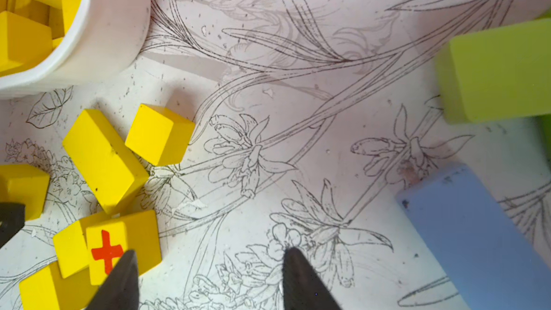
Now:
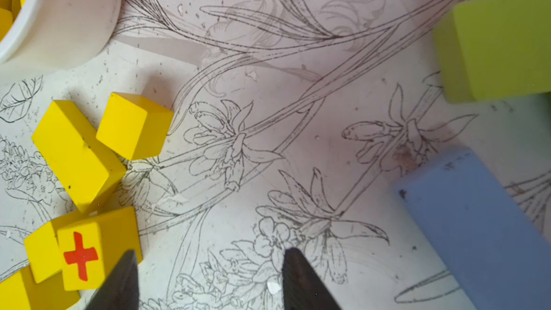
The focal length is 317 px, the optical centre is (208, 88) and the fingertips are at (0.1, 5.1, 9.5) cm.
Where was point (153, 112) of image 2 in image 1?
[179, 123]
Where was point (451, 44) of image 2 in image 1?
[449, 71]
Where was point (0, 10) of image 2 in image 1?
[41, 26]
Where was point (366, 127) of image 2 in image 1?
[373, 143]
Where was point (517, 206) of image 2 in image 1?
[510, 219]
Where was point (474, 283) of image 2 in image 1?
[470, 288]
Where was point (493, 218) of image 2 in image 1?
[487, 228]
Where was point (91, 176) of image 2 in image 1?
[117, 180]
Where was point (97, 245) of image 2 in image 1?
[123, 242]
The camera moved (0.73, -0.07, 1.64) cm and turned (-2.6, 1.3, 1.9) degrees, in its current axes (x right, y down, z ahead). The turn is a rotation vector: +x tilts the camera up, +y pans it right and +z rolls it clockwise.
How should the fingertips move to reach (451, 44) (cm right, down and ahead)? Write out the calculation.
Match in image 1: (449, 71)
Lens distortion: small
With the camera's turn undone = (449, 71) rotated by (2.6, -1.3, -1.9) degrees = (438, 49)
Disparity in x = 438 − 451 = -13 px
Pixels from centre = 438 − 208 = 230 px
Depth = (focal length × move right − pixels from centre × move ahead) ÷ disparity = (317 × 0.73 − 230 × 1.64) ÷ (-13) = (231.41 − 377.2) ÷ (-13) = -145.79 ÷ (-13) = 11.2 cm
Right of the camera = (x − centre x) × depth ÷ focal length = (451 − 208) × 11.2 ÷ 317 = 8.6 cm
Down from the camera = (y − centre y) × depth ÷ focal length = (44 − 88) × 11.2 ÷ 317 = -1.6 cm
From the fingertips = (right, down, depth) − fingertips = (8.6, -1.6, 11.2) − (0.1, 5.1, 9.5) = (8.5, -6.7, 1.7) cm
Between the fingers? no
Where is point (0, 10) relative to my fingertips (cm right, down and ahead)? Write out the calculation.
Match in image 1: (41, 26)
Lens distortion: small
With the camera's turn undone = (41, 26) rotated by (2.6, -1.3, -1.9) degrees = (28, 16)
Disparity in x = 28 − 0 = 28 px
Pixels from centre = 28 − 208 = -180 px
Depth = (focal length × move right − pixels from centre × move ahead) ÷ disparity = (317 × 0.73 − (-180) × 1.64) ÷ 28 = (231.41 − (-295.2)) ÷ 28 = 526.61 ÷ 28 = 18.8 cm
Right of the camera ≈ -12.4 cm
Down from the camera ≈ -4.3 cm
From the fingertips = (right, down, depth) − fingertips = (-12.4, -4.3, 18.8) − (0.1, 5.1, 9.5) = (-12.5, -9.4, 9.3) cm
Between the fingers? no
